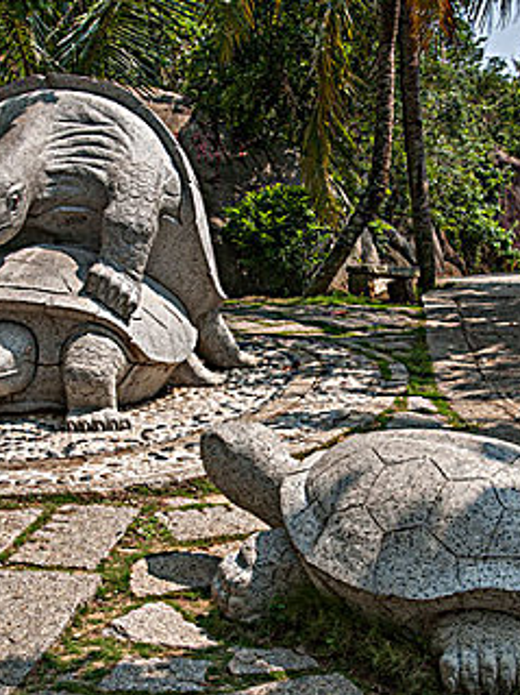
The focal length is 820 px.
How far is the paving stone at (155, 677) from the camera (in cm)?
262.1
